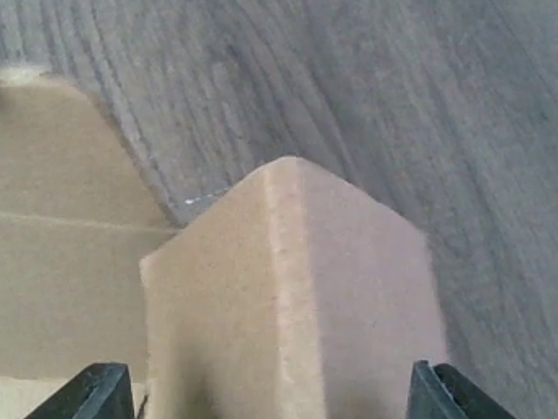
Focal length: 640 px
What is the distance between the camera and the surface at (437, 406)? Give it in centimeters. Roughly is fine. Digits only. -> 8
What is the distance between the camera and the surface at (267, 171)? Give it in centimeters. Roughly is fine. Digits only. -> 10
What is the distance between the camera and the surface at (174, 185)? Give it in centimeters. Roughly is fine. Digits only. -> 32
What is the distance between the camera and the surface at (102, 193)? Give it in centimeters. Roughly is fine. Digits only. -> 12
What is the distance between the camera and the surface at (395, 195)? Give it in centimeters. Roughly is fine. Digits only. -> 35
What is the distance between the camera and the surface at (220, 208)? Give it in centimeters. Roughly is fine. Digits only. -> 11
